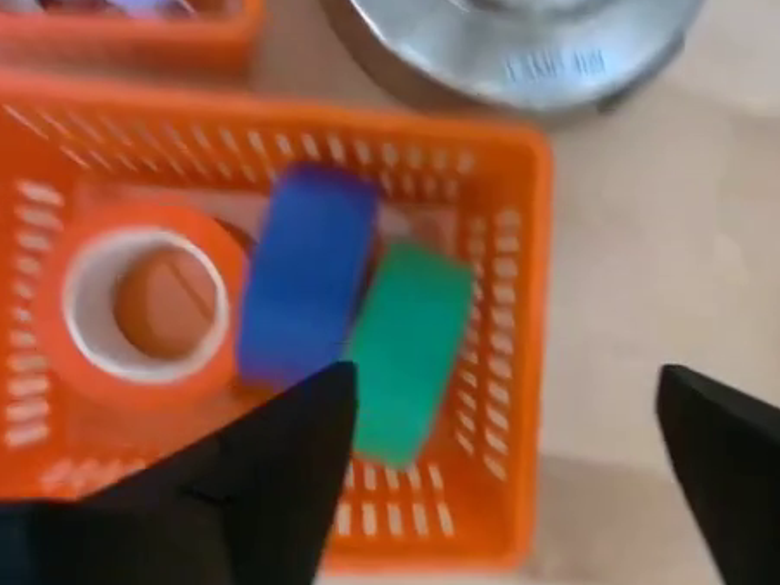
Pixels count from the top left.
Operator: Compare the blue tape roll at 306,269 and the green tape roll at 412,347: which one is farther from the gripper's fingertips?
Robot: The blue tape roll
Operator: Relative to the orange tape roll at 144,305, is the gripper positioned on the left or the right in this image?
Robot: Right
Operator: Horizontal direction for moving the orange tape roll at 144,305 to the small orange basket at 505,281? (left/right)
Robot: Right
